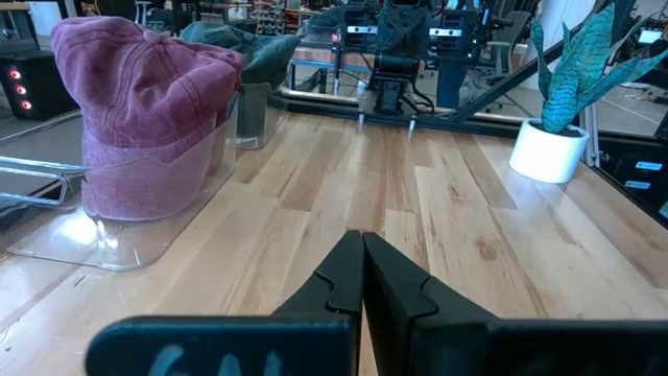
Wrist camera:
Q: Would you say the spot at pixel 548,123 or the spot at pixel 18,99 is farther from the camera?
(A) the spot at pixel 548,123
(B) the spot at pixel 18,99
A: B
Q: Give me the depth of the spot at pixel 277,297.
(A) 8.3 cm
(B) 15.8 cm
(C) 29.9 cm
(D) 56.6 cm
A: C
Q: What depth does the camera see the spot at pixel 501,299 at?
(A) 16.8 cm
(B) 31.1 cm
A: B
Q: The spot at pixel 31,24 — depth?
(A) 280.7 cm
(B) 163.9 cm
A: A
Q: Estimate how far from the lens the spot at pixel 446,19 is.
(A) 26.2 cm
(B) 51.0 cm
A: B
